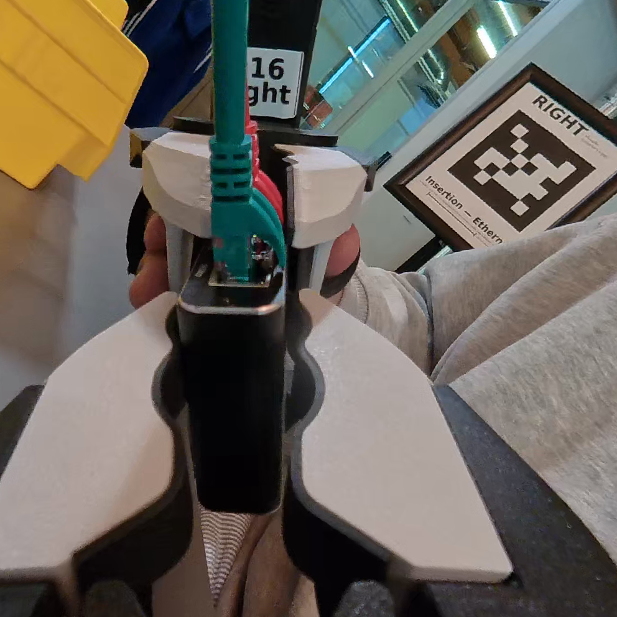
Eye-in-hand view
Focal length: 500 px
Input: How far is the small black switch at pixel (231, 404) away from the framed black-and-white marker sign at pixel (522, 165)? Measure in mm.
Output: 847 mm
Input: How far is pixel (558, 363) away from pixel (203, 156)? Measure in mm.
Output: 247 mm
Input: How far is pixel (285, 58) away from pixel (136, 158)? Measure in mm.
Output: 96 mm
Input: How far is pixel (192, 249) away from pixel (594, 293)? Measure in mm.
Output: 277 mm
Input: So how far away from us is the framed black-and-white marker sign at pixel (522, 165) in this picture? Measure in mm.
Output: 842 mm
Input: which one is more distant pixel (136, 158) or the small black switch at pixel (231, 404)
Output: pixel (136, 158)
